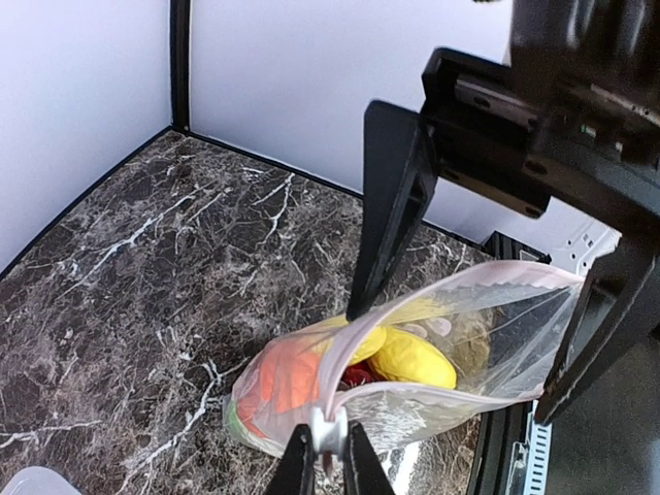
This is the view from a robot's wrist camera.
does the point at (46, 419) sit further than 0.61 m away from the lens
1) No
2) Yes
1
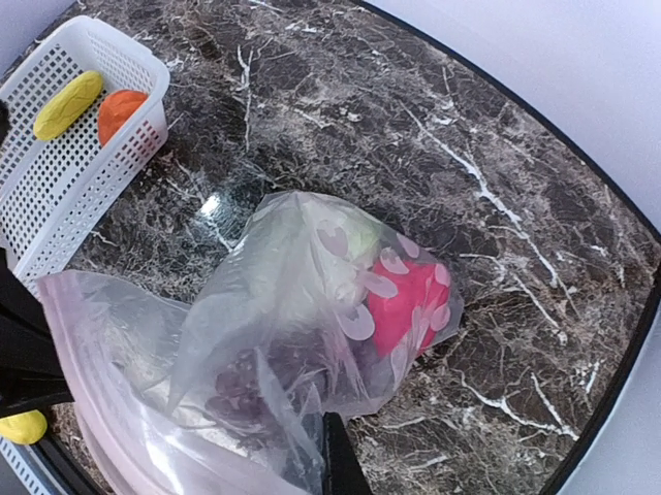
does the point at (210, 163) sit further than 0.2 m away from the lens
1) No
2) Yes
2
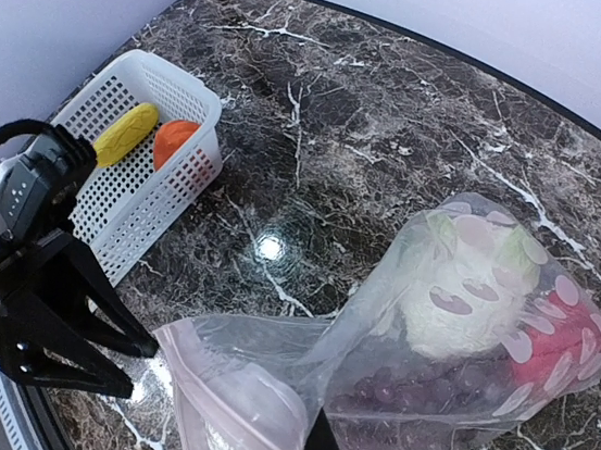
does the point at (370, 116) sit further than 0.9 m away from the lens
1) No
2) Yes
1
